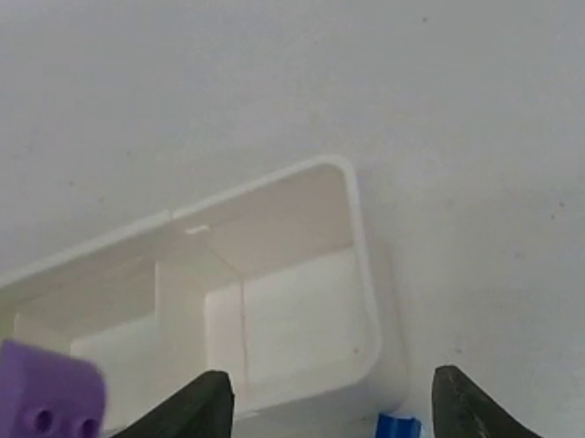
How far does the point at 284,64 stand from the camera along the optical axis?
41.4 centimetres

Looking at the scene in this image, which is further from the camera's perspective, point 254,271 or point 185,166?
point 185,166

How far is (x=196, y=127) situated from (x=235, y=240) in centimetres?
12.0

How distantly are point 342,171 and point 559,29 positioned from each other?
0.472ft

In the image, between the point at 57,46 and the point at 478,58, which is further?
the point at 57,46

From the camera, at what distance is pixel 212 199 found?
1.005 feet

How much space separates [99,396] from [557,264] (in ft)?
0.606

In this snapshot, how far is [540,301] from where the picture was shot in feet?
0.907

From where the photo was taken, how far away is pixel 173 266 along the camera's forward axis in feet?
1.105

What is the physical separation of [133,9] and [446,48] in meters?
0.248

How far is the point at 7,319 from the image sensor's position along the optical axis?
0.378 metres

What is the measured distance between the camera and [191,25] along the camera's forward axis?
1.549 feet

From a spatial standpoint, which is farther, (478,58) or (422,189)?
(478,58)

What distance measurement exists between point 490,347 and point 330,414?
71mm

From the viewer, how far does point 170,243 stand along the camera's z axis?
12.85 inches

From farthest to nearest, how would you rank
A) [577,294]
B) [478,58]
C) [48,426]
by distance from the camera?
[478,58], [577,294], [48,426]

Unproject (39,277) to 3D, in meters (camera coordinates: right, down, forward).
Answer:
(-0.122, 0.029, 0.349)

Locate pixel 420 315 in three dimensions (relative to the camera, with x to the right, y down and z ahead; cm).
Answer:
(5.6, 4.2, 29.9)

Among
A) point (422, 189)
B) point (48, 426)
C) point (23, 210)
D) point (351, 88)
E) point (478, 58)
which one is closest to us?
point (48, 426)

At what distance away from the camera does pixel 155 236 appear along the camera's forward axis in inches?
12.68

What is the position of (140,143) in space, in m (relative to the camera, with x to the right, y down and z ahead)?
(-0.092, -0.045, 0.441)

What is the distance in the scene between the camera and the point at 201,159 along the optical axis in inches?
16.10

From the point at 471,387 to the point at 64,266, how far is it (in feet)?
0.855
